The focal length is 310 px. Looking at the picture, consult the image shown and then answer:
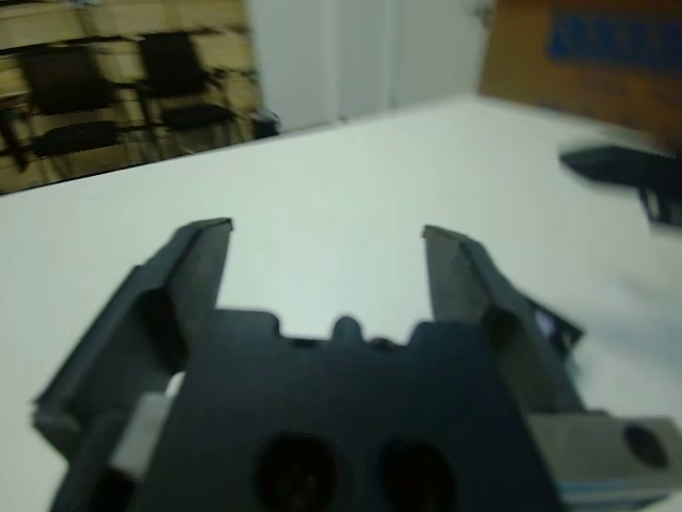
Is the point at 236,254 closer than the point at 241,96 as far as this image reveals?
Yes

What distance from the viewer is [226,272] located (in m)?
0.302

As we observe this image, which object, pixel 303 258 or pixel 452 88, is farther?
pixel 452 88

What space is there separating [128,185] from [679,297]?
2.187 ft

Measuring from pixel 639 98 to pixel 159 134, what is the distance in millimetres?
2749

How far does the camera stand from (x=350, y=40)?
263.0cm

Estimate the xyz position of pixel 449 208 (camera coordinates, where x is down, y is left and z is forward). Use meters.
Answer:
(-0.062, -0.161, 0.400)

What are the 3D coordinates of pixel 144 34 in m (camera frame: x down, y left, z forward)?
(-1.522, 1.214, 2.122)

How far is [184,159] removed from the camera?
0.568 m

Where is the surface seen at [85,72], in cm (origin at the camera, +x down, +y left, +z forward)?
(-114.0, 145.3, 190.2)

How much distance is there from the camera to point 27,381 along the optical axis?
21.2cm

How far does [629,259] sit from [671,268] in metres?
0.039

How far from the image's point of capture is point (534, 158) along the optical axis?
0.539 meters

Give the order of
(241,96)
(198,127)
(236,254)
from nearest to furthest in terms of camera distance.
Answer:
(236,254) < (198,127) < (241,96)

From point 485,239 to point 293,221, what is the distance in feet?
0.715

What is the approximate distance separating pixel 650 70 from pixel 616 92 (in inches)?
5.61

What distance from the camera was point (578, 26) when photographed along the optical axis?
55.23 inches

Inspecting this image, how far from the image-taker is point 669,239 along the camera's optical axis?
1.103ft

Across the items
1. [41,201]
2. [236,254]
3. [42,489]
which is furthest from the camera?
[41,201]

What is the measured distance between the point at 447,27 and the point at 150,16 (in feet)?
6.991

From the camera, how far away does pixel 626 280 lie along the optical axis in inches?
11.24

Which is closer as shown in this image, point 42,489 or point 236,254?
point 42,489

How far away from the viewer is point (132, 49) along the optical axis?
6.918 ft
